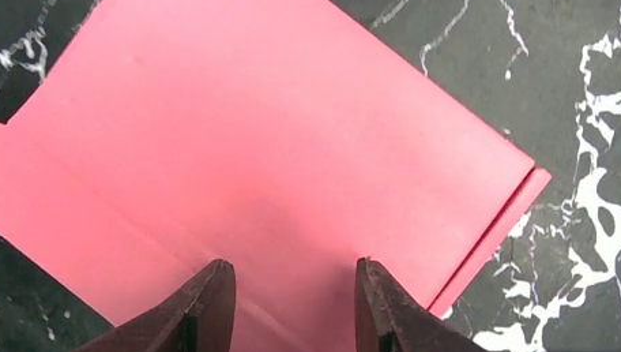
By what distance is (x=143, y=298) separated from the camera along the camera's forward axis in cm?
15.2

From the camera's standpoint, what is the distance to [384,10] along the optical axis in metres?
0.189

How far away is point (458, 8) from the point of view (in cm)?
18.8

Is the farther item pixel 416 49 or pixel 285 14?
pixel 416 49

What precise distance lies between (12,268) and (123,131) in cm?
7.3

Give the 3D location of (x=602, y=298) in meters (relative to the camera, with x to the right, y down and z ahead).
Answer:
(0.094, 0.039, 0.185)

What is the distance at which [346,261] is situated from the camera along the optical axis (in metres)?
0.154

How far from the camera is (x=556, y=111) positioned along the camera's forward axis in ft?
0.612

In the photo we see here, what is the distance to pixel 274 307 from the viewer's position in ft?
0.498

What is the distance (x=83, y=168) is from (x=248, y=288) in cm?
5.3

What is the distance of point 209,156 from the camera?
0.156 m

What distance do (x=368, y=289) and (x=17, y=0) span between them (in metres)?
0.153

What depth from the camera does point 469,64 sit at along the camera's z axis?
0.616 ft

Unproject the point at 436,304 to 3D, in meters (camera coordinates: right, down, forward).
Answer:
(0.034, 0.034, 0.156)

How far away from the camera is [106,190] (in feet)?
0.507

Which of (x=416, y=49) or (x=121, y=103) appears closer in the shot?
(x=121, y=103)

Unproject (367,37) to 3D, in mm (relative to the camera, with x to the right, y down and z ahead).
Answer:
(15, -37, 160)

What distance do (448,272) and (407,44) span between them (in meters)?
0.075

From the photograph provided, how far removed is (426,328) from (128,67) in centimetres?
10.7

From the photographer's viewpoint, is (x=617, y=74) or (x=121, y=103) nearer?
(x=121, y=103)

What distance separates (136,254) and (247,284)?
3.0cm
